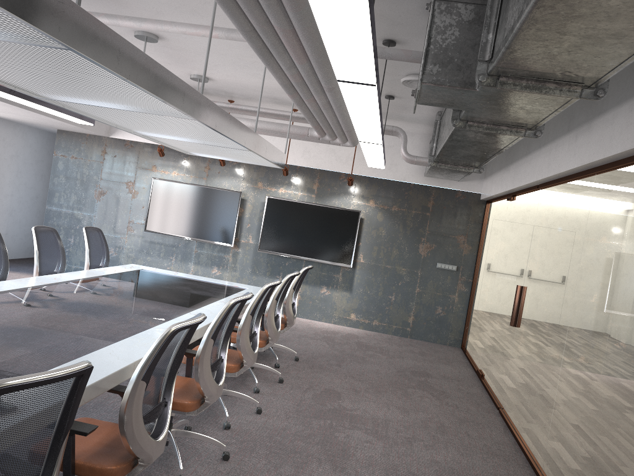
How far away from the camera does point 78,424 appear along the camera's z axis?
245cm

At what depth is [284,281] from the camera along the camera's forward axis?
207 inches

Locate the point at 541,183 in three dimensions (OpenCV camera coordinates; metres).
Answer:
(2.29, -0.56, 5.60)

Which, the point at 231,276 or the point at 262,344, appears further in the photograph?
the point at 231,276

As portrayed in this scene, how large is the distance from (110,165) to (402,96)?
5.62 metres

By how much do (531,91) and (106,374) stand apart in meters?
2.76

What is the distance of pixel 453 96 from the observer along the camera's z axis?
3692mm

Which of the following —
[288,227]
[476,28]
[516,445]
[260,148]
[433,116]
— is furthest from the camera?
[288,227]

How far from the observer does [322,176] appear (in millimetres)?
9240

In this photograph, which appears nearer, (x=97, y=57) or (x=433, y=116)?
(x=97, y=57)

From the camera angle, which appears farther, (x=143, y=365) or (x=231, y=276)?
(x=231, y=276)

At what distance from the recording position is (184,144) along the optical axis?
641 centimetres

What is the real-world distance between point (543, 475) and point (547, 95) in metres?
2.95

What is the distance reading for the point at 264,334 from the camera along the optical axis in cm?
563

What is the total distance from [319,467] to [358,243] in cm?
558

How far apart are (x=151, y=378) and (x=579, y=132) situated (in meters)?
3.69

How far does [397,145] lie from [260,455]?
246 inches

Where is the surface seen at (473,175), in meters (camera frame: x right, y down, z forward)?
(2.55, -1.01, 8.91)

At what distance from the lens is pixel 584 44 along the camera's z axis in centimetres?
245

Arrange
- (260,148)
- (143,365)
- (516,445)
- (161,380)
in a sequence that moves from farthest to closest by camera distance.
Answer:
(260,148) → (516,445) → (161,380) → (143,365)

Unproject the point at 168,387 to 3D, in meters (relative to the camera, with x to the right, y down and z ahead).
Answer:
(-0.77, 0.77, 2.85)

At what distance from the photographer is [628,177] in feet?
11.8

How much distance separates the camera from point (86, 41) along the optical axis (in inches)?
100
